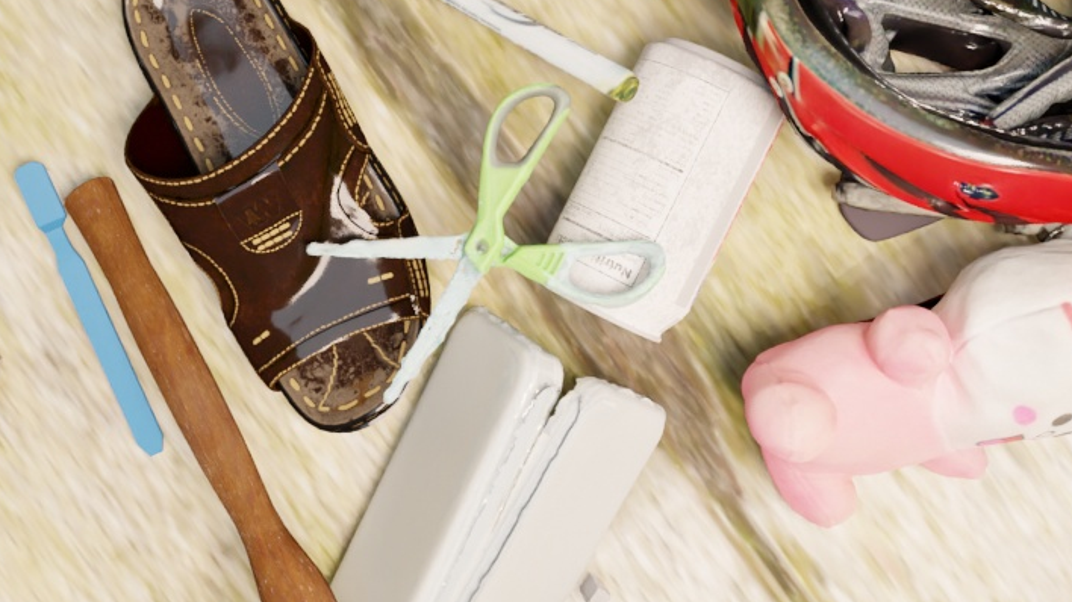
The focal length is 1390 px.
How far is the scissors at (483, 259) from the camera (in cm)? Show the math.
Edges: (383, 394), (664, 249)
Real size across the line of sight ≈ 14.8 cm
Apparent size = √((664 − 383)² + (394 − 249)²) = 316 px
Depth = focal length × real size ÷ apparent size = 1390 × 14.8 ÷ 316 = 65.1 cm
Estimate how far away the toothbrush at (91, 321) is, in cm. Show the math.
Edges: (24, 163), (160, 453)
Real size across the line of sight ≈ 16.9 cm
Apparent size = √((160 − 24)² + (453 − 163)²) = 320 px
Depth = focal length × real size ÷ apparent size = 1390 × 16.9 ÷ 320 = 73.4 cm
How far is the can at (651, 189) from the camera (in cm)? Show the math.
Edges: (726, 57), (598, 316)
Real size across the line of sight ≈ 14.3 cm
Apparent size = √((726 − 598)² + (316 − 57)²) = 289 px
Depth = focal length × real size ÷ apparent size = 1390 × 14.3 ÷ 289 = 68.8 cm
